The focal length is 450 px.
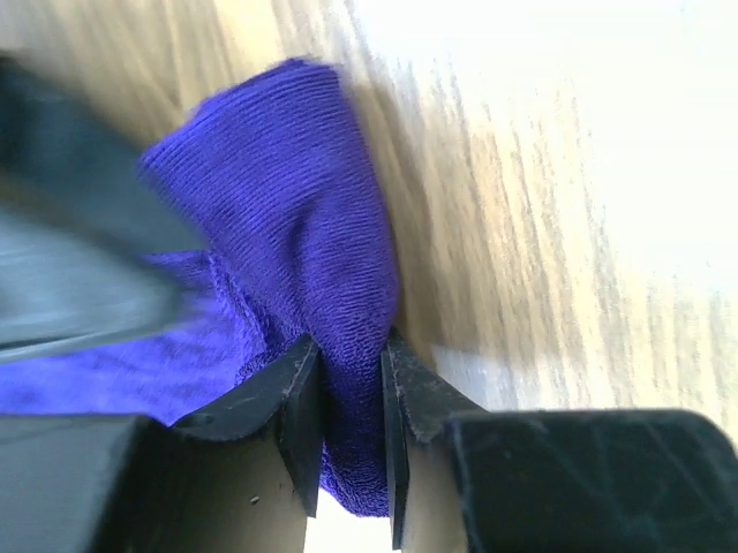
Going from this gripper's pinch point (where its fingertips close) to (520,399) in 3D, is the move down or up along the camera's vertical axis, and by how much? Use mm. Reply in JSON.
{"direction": "down", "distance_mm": 23}

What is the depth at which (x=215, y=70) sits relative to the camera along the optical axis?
14.4cm

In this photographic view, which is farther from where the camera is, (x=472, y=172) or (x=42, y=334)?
(x=472, y=172)

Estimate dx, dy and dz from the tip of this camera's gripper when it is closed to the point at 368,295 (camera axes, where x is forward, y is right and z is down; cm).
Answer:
(-3.2, 0.5, -1.3)

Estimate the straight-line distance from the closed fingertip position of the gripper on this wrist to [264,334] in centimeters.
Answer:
3.2

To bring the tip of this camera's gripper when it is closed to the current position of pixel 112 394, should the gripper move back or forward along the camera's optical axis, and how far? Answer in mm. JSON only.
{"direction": "forward", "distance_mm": 61}

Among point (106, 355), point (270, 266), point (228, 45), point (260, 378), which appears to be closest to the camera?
point (260, 378)

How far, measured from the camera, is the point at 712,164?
11.1cm

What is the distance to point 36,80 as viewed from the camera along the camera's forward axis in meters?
0.150

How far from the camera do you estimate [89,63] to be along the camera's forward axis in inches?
6.19

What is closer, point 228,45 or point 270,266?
point 270,266

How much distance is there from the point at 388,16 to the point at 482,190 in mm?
54

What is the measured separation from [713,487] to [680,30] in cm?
11.4

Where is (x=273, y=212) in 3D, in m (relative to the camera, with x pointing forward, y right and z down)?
(0.112, -0.024, -0.017)

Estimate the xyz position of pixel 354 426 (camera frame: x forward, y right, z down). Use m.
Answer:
(0.123, -0.005, 0.039)

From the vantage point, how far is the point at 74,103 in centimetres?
15.3

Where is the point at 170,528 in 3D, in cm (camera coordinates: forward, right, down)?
(4.7, -2.1, 2.6)

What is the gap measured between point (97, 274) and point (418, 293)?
0.091 metres

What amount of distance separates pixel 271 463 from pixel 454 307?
3.34 inches

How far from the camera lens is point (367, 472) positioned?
0.127 metres

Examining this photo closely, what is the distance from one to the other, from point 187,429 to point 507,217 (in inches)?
3.98

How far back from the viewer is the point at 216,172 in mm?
108

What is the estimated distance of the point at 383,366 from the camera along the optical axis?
110mm

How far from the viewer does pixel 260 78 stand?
109mm

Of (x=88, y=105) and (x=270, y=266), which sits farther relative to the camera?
(x=88, y=105)

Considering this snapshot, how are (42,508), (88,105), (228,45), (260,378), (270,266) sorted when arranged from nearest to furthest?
(42,508) < (260,378) < (270,266) < (228,45) < (88,105)

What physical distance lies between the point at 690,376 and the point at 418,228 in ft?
0.298
